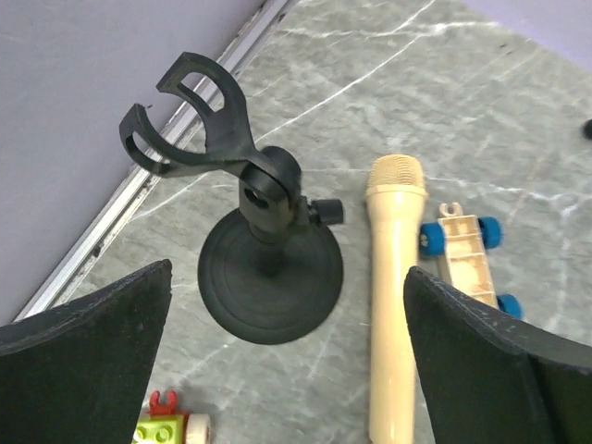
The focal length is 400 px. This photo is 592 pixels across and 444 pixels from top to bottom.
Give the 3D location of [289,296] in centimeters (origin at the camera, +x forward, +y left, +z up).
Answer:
(31.4, 0.5, -5.9)

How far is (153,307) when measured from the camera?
5.15 inches

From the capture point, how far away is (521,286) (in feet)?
1.096

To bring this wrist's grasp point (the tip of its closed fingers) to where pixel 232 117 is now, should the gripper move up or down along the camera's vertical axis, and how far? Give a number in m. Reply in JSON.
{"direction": "up", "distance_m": 0.057}

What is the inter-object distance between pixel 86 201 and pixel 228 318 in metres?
0.155

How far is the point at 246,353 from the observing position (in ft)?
1.009

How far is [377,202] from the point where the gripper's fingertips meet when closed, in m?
0.175

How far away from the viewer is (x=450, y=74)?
0.387 metres

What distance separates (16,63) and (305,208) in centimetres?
17.7

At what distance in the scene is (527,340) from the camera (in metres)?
0.078

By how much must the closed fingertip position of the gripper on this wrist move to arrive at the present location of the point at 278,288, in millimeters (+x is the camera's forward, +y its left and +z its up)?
(165, 10, -33)

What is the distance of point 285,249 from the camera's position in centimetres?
31.7

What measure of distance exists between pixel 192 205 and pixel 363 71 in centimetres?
20.5

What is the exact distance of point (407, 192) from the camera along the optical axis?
301mm

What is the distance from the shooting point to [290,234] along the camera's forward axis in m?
0.190

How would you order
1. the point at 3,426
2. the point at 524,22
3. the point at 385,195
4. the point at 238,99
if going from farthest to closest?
the point at 524,22 → the point at 385,195 → the point at 238,99 → the point at 3,426

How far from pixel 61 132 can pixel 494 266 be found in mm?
349

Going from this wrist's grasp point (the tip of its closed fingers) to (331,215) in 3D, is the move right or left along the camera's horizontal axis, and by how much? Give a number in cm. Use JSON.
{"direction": "right", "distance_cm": 2.1}

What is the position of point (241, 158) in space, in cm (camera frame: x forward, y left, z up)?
(14.0, 1.9, 2.2)

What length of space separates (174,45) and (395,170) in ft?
0.679

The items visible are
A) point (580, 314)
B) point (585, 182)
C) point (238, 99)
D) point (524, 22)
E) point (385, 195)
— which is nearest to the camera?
point (238, 99)

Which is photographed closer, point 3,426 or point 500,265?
point 3,426

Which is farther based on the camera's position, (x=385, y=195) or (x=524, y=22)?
(x=524, y=22)

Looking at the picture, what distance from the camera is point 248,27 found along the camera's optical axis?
395 mm

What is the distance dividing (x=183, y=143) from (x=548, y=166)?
13.17 inches

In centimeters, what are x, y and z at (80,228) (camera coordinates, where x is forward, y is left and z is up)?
(34.3, 18.5, -0.5)
